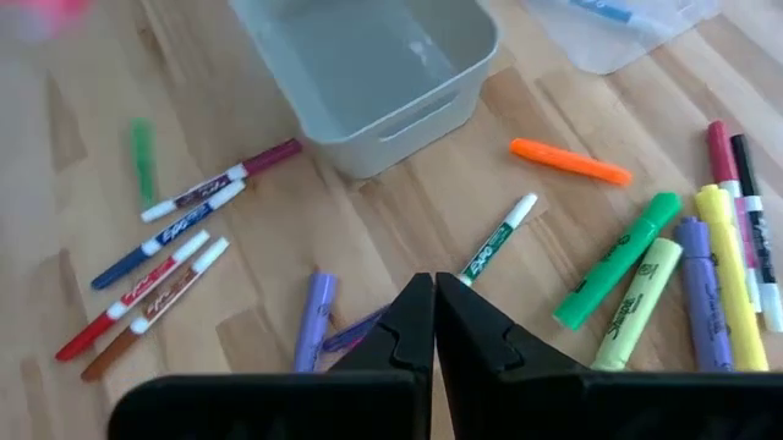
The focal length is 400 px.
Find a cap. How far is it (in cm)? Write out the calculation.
Location: (691, 231)
Edges: (692, 216), (692, 257)
Span in pixels = 257 - 216 = 41 px
Physical span ~ 2.7 cm
Distance = focal length * physical span / span in pixels = 400 * 2.7 / 41 = 26.3 cm
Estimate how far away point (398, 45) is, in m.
0.340
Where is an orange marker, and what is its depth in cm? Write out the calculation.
Location: (531, 150)
Edges: (510, 144), (630, 179)
Span in pixels = sqrt((630 - 510)**2 + (179 - 144)**2) = 125 px
Physical span ~ 8.9 cm
Distance = focal length * physical span / span in pixels = 400 * 8.9 / 125 = 28.5 cm
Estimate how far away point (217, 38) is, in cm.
36.7
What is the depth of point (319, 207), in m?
0.311
